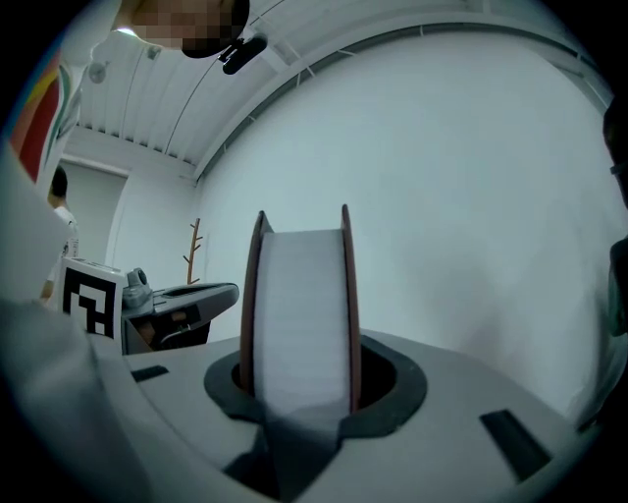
- pixel 417,192 depth estimate (metres): 0.407
- pixel 352,156 z distance from camera (metres): 0.559
- extra depth of pixel 239,127 over pixel 385,303 (metres): 0.947
- camera-nearest of pixel 260,156 and pixel 245,150: pixel 260,156
- pixel 260,156 / pixel 385,303 distance (metres): 1.236
- sensor-to-pixel 323,213 distance (metres): 0.608
- pixel 417,192 ↔ pixel 323,213 distance (metres): 0.362
